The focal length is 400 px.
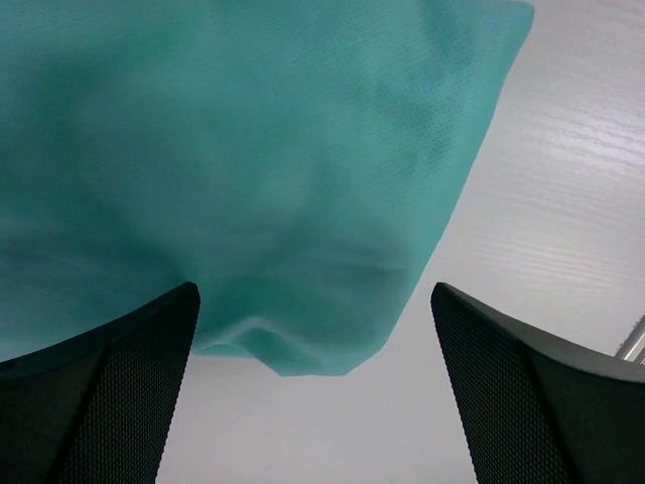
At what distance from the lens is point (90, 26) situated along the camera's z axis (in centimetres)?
11.0

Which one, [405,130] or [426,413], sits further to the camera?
[426,413]

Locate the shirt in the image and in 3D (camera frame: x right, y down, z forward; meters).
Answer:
(253, 151), at (-0.023, -0.031, 0.131)

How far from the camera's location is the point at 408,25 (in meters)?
0.124

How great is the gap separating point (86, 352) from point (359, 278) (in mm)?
103

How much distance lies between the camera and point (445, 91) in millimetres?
132

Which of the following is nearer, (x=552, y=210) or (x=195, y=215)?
(x=195, y=215)

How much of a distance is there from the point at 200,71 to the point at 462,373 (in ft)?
0.407

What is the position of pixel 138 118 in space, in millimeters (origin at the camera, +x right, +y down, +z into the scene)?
(-57, -38, 120)

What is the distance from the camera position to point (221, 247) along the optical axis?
147mm

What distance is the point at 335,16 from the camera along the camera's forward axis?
0.121 metres

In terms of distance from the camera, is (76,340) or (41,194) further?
(41,194)

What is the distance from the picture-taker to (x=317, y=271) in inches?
6.12

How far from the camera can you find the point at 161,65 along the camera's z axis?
11.6 cm

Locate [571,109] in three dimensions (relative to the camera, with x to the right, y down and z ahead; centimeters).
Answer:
(11.5, -6.2, 18.1)

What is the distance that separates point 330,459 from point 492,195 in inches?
8.19

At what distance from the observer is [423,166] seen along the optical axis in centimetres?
14.3

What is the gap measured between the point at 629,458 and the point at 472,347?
0.056 metres
